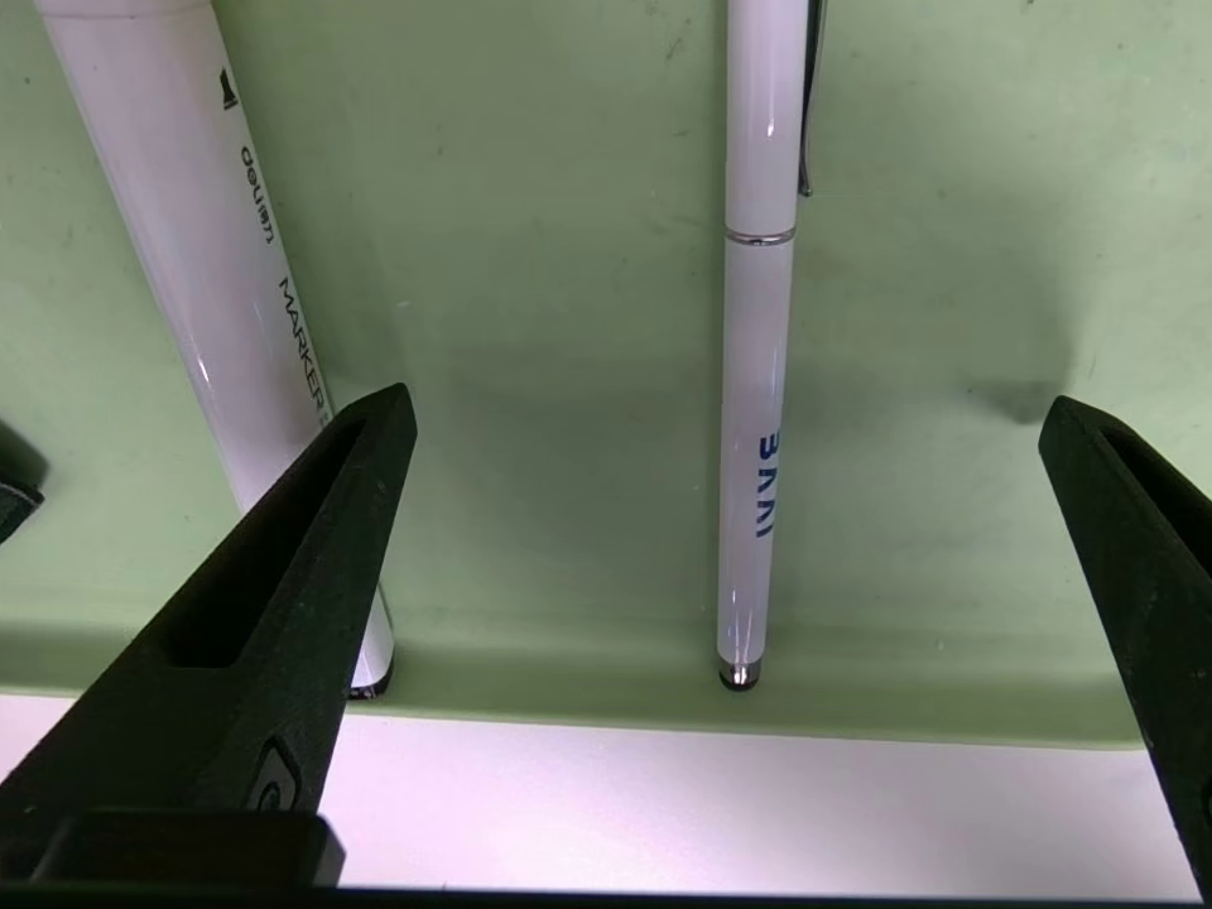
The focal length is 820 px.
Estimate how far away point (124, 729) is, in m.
0.066
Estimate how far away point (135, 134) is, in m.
0.094
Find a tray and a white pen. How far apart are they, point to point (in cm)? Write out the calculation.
Tray: pixel (1129, 219), depth ≈ 10.9 cm
White pen: pixel (140, 52), depth ≈ 8.9 cm
Difference in the image plane ≈ 12.1 cm
Depth difference = 10.9 - 8.9 = 2.0 cm
Straight-line distance = sqrt(difference in the image plane^2 + depth difference^2) = sqrt(12.1^2 + 2.0^2) = 12.3 cm
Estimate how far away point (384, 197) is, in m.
0.112
